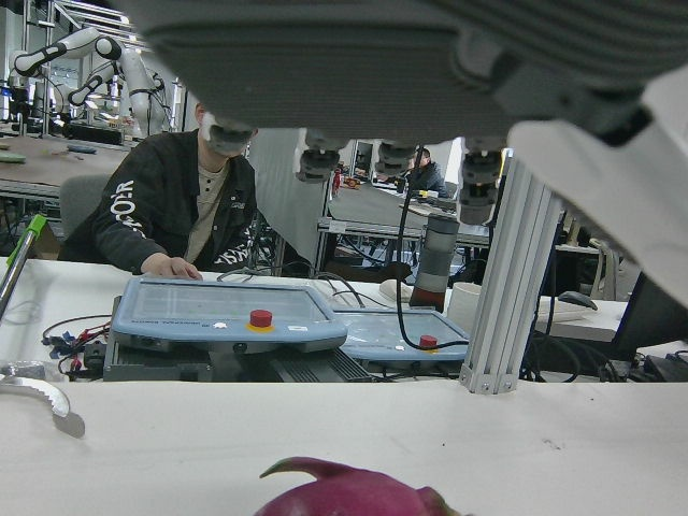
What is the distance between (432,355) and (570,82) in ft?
2.502

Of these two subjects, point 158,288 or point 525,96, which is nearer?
point 525,96

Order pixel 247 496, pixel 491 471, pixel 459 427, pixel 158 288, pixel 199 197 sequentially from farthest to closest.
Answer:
1. pixel 199 197
2. pixel 158 288
3. pixel 459 427
4. pixel 491 471
5. pixel 247 496

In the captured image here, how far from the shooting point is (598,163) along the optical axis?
0.082 m

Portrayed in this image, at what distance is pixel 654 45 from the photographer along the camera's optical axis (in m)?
0.065

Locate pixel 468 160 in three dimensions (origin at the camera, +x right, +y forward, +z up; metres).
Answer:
(0.045, 0.184, 0.035)

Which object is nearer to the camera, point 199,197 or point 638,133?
point 638,133

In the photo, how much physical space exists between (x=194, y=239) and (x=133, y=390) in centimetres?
111.6

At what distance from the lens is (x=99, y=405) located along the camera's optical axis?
0.443 meters

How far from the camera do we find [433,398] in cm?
56.2

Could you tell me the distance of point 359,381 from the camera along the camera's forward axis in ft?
2.039

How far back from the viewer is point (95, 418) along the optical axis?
42.3 centimetres

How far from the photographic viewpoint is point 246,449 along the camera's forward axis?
1.370ft

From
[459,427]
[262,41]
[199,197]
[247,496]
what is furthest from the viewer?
[199,197]

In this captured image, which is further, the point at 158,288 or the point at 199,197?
the point at 199,197

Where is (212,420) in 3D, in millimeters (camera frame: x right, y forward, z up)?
(-121, 450, -150)

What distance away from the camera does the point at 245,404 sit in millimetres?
485

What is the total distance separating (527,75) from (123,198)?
53.42 inches

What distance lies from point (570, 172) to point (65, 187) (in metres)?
1.686

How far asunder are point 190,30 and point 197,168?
4.849ft

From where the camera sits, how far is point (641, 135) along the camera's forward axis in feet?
0.248

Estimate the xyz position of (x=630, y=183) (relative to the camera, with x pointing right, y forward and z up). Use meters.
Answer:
(0.046, 0.080, 0.012)

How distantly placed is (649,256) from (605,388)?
682 mm
